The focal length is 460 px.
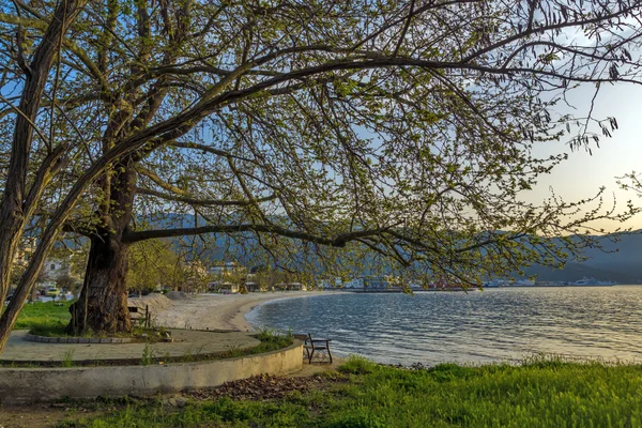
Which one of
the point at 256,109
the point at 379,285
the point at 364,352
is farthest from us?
the point at 364,352

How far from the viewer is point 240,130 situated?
8.77 m

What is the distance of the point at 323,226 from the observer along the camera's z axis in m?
10.1

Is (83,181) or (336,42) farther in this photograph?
(336,42)

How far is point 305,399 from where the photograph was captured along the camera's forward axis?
8758 millimetres

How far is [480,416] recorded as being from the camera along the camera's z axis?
621 centimetres

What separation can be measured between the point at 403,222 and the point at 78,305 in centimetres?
995

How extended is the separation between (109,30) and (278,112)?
4.27m

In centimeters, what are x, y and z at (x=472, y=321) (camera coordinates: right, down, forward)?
(1698, 1206, 5125)

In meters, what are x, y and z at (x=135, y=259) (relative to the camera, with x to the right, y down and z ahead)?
(-6.89, 1.69, 16.97)

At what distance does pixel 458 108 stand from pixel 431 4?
74.6 inches

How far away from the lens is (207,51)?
8.80 m

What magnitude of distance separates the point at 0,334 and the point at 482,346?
100ft

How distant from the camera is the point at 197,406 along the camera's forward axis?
8.12 metres

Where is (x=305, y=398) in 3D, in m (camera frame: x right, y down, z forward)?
(-0.30, 3.59, 8.89)

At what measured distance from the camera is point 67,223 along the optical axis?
10.1 m

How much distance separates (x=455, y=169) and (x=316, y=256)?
19.1 feet

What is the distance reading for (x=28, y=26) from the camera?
6.52 meters

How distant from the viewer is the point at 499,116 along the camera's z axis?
653 centimetres

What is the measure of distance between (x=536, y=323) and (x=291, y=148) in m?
46.7

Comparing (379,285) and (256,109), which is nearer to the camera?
(256,109)

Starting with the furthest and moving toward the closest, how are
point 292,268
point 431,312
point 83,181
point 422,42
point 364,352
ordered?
point 431,312
point 364,352
point 292,268
point 422,42
point 83,181

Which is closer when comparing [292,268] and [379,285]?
[379,285]
